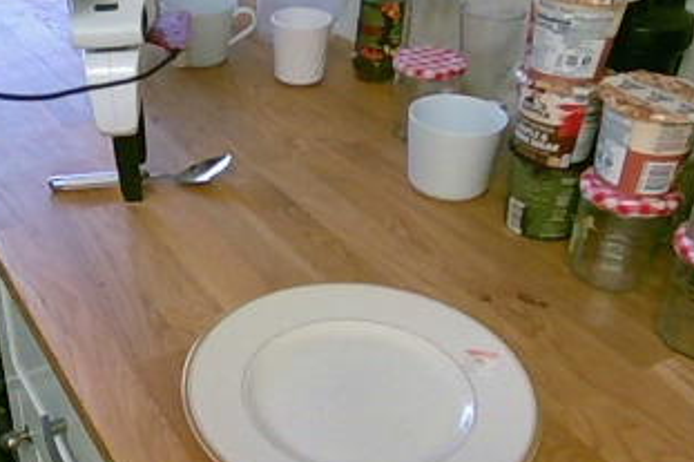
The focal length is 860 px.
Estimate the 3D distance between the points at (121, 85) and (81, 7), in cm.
8.1
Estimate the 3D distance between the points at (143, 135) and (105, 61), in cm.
18.5
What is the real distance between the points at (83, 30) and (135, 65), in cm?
5.4
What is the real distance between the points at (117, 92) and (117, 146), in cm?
8.2
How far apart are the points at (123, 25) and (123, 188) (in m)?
0.18
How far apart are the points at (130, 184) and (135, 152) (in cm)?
4.0
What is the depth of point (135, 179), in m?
0.86
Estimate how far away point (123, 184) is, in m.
0.87
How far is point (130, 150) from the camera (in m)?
0.84
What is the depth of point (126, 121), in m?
0.78
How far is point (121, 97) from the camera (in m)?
0.76
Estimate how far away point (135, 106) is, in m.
0.77
